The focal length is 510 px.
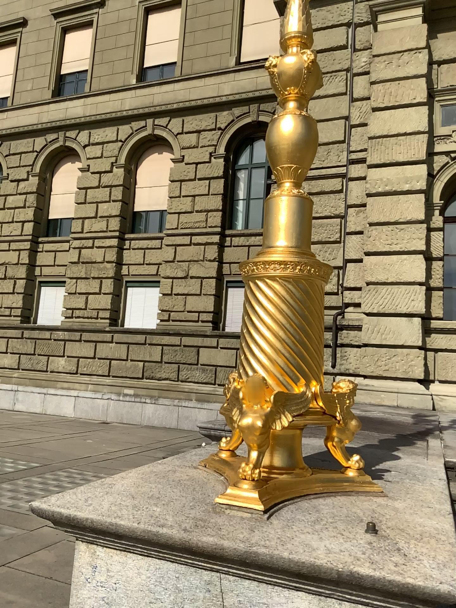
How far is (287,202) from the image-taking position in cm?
221

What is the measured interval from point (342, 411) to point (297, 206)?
3.07 feet

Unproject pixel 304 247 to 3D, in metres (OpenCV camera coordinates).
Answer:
(0.34, -0.22, 2.24)

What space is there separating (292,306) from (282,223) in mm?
370

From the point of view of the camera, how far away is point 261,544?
5.07 ft

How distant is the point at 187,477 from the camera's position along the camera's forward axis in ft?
7.29

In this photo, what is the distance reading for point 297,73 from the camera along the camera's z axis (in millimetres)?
2400

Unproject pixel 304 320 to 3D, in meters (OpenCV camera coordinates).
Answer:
(0.33, 0.10, 2.18)

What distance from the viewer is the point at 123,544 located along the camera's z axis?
5.88ft

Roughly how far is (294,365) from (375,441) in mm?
1475

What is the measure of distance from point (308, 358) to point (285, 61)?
1.42m

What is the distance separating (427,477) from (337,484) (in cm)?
66

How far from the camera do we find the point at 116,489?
2.02 meters

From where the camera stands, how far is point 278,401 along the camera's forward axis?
79.0 inches

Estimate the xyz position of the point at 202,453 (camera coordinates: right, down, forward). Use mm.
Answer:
(-134, 829, 2686)

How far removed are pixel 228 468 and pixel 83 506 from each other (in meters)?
0.70

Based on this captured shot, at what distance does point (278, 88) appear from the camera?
7.90ft

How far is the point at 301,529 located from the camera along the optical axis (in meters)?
1.64
